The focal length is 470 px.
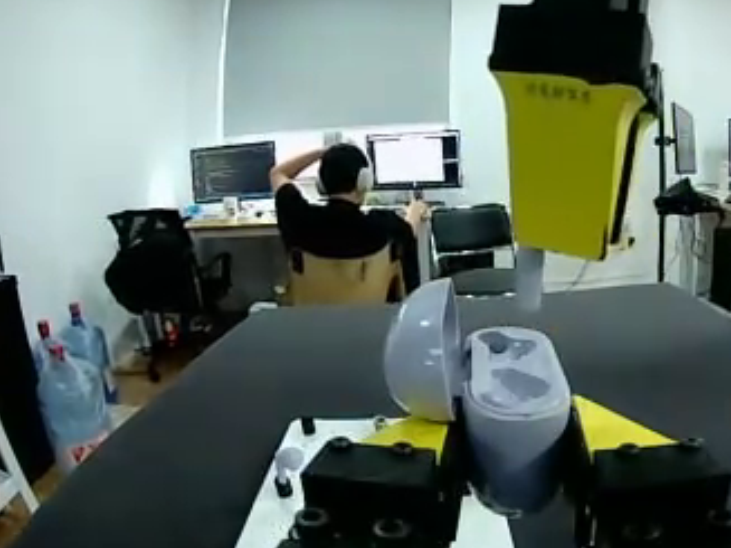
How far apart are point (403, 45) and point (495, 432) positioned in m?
2.92

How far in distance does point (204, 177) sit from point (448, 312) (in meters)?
2.89

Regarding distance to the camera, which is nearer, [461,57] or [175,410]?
[175,410]

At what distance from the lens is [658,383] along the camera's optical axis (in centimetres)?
36.3

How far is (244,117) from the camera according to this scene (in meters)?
2.91

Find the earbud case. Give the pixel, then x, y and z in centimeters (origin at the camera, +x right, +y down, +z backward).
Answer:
(506, 417), at (2.9, 3.2, -9.7)

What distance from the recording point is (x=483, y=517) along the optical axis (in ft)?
0.81

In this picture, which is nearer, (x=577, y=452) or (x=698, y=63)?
(x=577, y=452)

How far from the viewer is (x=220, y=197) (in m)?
2.75

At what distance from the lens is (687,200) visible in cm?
181.3

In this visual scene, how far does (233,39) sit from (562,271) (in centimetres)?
269.1

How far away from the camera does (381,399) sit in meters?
0.43

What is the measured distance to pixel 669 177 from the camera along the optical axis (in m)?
2.19

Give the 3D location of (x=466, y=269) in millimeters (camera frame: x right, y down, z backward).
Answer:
(387, -17, -1790)

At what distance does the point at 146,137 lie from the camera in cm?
258.6

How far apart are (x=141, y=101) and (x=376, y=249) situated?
189.6 centimetres

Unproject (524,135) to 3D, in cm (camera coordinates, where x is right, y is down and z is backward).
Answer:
(2.8, -2.5, -7.9)

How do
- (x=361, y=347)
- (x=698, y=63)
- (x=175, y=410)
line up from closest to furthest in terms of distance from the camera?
(x=175, y=410) < (x=361, y=347) < (x=698, y=63)
